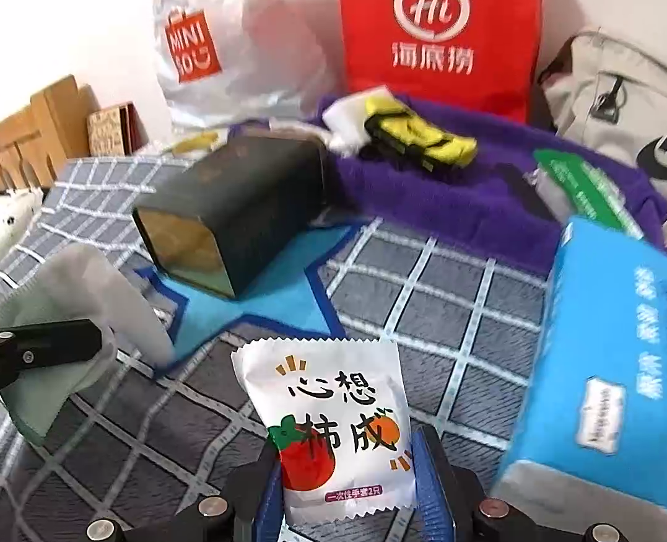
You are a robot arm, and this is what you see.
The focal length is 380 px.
Now determine: pixel column 205, row 264 or pixel column 576, row 105, which is farther from the camera?
Answer:
pixel column 576, row 105
Can you tell how far pixel column 355, row 436 is from the camera in millimetres?
Answer:
104mm
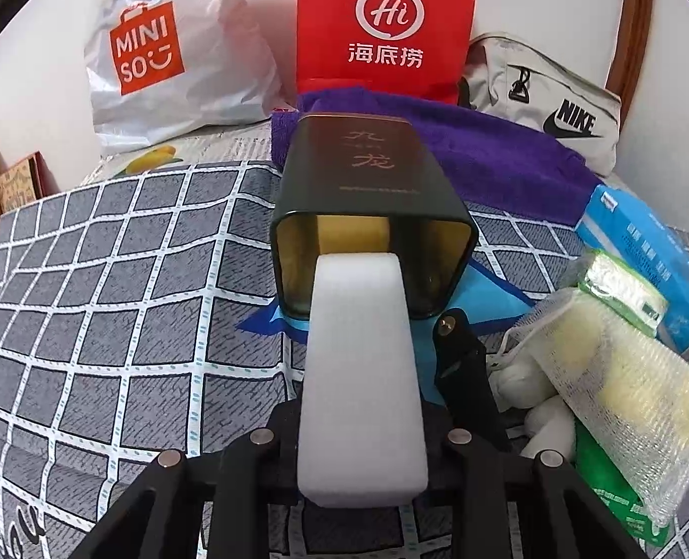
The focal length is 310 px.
Now determine: pixel column 243, row 452 or pixel column 615, row 272, which is farther from the camera?
Answer:
pixel column 615, row 272
Can you tell how far pixel column 242, row 65 is from the camera in millimetres?
Answer:
272mm
